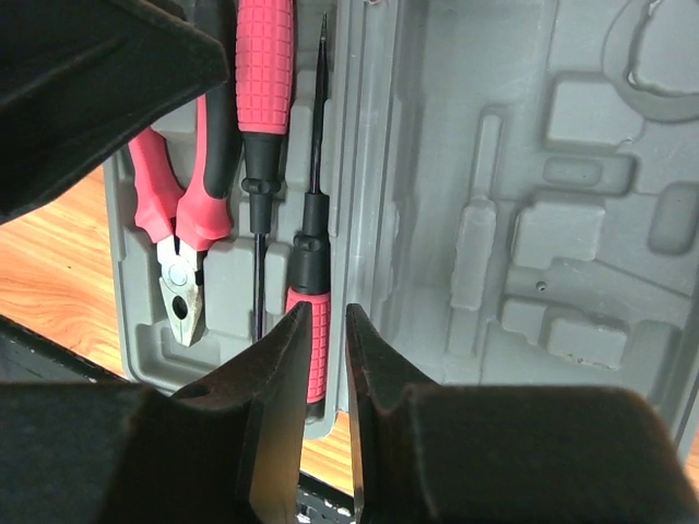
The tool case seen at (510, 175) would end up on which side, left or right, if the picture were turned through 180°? Left.
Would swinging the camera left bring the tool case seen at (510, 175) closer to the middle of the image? No.
